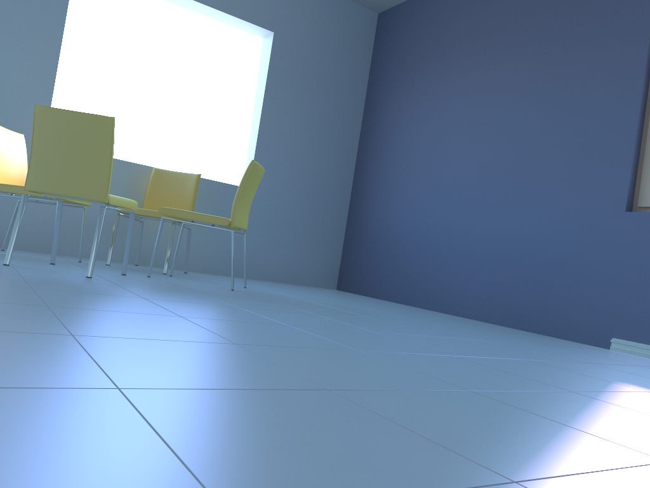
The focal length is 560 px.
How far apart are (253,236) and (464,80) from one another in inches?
77.8

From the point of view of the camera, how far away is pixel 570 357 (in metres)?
2.18

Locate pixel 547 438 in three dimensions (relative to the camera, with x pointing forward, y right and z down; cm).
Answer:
(86, 34, 30)

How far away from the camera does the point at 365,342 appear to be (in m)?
1.68

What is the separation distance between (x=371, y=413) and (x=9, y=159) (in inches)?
119

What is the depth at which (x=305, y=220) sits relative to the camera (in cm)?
475

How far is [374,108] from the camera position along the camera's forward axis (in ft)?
16.0

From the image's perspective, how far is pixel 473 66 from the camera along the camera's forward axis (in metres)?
3.96

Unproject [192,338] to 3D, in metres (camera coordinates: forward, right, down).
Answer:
(1.28, -0.30, 0.21)

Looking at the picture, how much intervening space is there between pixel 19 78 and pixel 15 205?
803 mm

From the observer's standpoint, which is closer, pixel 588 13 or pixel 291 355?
pixel 291 355

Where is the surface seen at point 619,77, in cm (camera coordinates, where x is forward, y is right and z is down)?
(304, 159, -90)

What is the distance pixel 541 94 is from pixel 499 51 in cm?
53

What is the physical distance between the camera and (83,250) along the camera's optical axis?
150 inches

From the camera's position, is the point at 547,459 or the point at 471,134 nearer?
the point at 547,459

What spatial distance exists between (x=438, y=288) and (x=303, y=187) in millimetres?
1479

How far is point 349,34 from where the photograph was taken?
4.90 metres

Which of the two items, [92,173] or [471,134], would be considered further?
[471,134]

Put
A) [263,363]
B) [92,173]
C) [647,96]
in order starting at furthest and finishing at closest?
[647,96] > [92,173] > [263,363]

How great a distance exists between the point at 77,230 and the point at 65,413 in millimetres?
3452

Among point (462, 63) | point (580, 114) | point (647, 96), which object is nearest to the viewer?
point (647, 96)

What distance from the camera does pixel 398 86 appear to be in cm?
465

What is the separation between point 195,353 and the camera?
1108 millimetres
